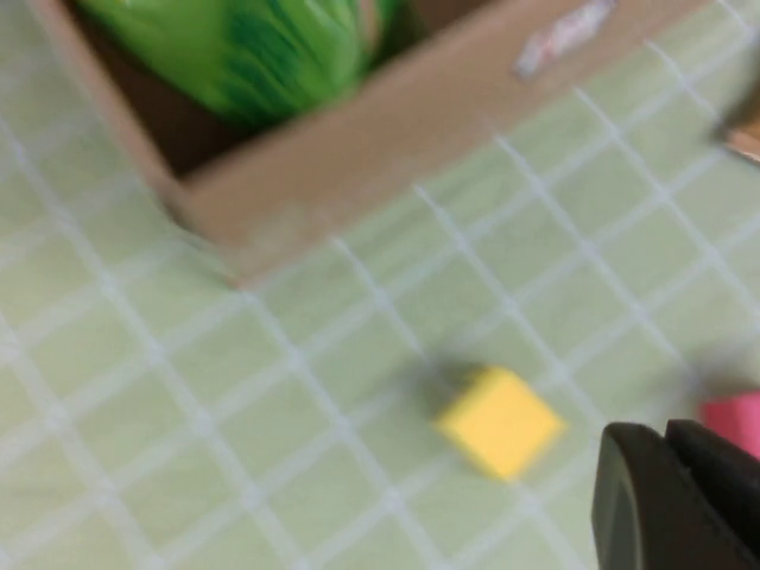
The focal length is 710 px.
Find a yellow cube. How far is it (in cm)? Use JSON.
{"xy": [499, 420], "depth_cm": 30.0}
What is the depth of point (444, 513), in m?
0.325
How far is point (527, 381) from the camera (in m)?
0.342
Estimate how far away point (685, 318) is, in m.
0.355
